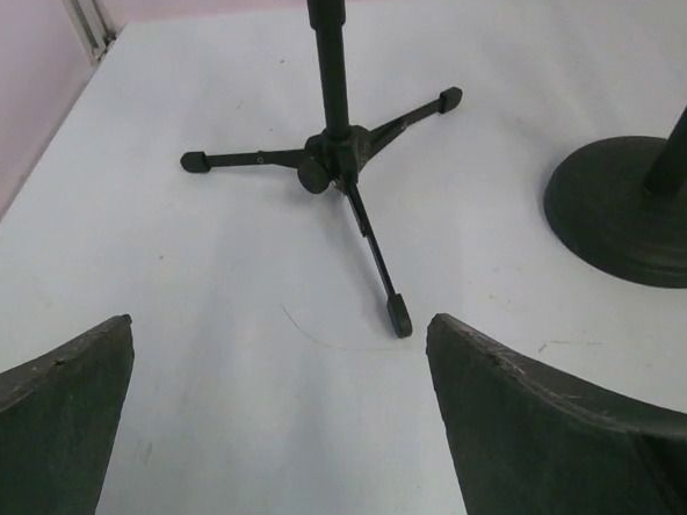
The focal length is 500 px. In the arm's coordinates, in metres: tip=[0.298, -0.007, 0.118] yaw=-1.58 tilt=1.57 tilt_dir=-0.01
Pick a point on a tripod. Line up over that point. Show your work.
Tripod: pixel (335, 150)
Going straight down, the gripper lands at: (322, 458)
Offset right in the image ≈ 0.021 m
Offset up in the image ≈ 0.168 m
Image right, in the arm's axes = (cos(yaw), sin(yaw)) = (cos(-1.58), sin(-1.58)) = (-0.009, -1.000)
Image up, in the arm's axes = (-sin(yaw), cos(yaw)) = (1.000, -0.009)
Move = offset right × image right + offset up × image up = 0.021 × (-0.009, -1.000) + 0.168 × (1.000, -0.009) = (0.168, -0.023) m
Target = tip + move = (0.298, -0.007) + (0.168, -0.023) = (0.466, -0.030) m
Distance to move = √(0.168² + (-0.023)²) = 0.170 m
Lined up to begin with (within 0.02 m)? 0.170 ≥ 0.02, so no
